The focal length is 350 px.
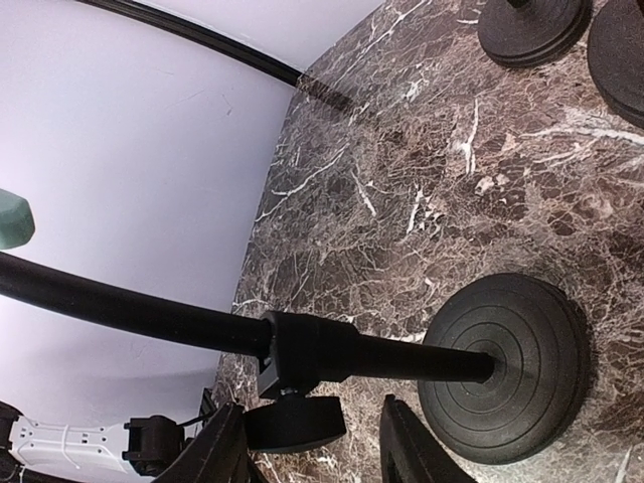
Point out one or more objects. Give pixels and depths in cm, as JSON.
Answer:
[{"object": "pole", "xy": [151, 314], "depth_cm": 8.8}, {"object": "knob", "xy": [297, 423], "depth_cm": 8.5}]

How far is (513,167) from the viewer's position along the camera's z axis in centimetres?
20.4

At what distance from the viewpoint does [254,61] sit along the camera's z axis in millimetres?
705

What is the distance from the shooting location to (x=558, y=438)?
126mm

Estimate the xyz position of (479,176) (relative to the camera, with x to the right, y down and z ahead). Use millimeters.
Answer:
(122, -48, 229)

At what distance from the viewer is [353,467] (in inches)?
9.55

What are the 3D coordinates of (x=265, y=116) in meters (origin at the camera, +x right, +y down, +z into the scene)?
(-0.105, -0.281, 0.730)

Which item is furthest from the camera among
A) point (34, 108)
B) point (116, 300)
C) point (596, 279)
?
point (34, 108)

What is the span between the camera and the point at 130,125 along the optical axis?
58.7 centimetres

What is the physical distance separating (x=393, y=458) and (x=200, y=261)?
0.612 m

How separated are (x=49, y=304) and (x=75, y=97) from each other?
0.676 m

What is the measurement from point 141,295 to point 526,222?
20.7 cm

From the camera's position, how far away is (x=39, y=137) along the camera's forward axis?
495 millimetres

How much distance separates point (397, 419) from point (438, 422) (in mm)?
129

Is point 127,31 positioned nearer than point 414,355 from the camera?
No

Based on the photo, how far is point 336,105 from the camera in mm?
486

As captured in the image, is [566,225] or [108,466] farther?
[108,466]

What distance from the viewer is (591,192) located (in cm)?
15.0
